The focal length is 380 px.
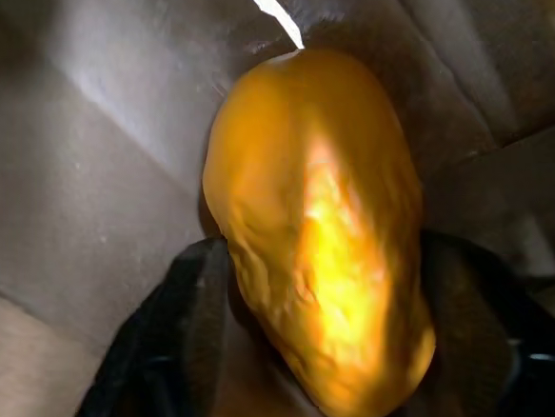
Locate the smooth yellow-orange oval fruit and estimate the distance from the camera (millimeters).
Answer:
[317,228], 72 millimeters

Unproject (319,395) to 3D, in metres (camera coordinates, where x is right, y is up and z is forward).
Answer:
(0.009, -0.042, 0.083)

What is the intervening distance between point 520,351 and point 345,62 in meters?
0.07

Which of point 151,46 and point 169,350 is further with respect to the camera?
point 151,46

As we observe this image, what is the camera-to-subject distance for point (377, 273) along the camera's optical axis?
0.07 metres

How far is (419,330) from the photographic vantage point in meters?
0.08

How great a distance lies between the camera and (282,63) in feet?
0.26

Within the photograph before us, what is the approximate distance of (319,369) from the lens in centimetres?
8.0

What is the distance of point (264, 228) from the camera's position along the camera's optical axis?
78 millimetres

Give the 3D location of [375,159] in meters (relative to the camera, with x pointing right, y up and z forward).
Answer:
(0.020, 0.010, 0.076)

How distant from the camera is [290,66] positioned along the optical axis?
77 millimetres

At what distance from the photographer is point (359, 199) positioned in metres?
0.07

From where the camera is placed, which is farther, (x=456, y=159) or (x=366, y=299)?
(x=456, y=159)

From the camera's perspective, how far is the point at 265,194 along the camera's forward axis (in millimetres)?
77

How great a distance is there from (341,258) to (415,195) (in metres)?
0.03

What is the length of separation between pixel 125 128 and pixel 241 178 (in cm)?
5.2

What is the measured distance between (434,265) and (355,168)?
31 millimetres

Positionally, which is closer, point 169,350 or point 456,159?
point 169,350
